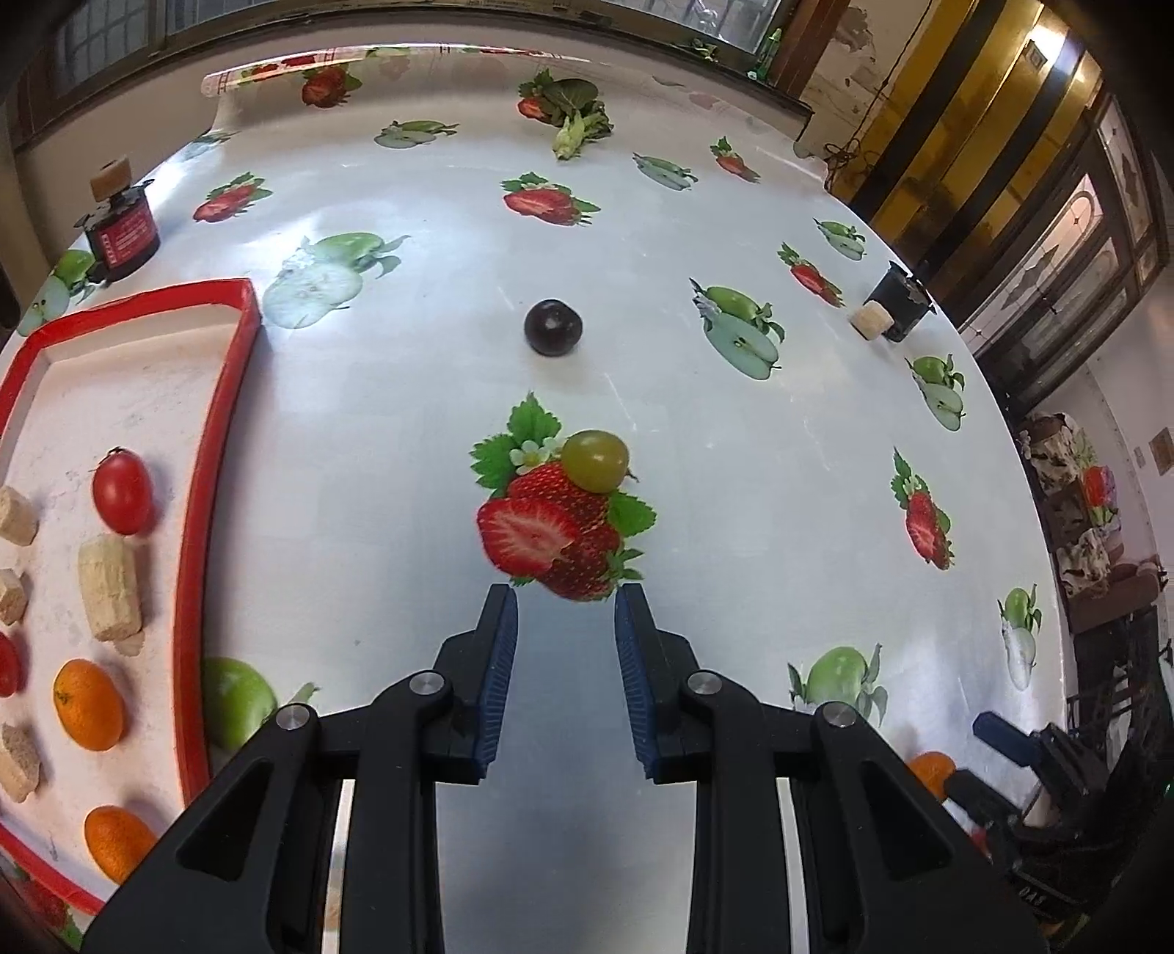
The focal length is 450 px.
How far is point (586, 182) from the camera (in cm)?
33.8
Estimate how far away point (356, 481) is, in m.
0.170
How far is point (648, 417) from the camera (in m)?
0.221
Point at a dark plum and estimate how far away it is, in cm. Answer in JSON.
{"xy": [552, 326], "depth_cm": 20.9}
